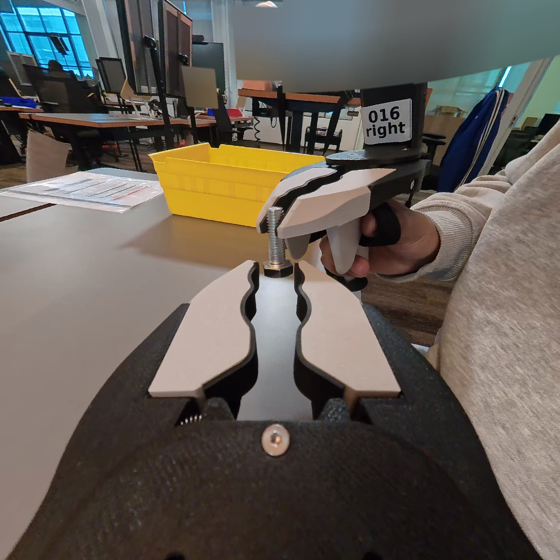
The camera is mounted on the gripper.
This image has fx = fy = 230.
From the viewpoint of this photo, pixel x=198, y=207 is 0.431 meters away.
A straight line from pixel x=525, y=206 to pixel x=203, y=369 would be 0.261 meters long.
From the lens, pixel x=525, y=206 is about 0.186 meters away.
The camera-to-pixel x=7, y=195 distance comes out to 0.480 meters.
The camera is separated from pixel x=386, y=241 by 0.162 meters.
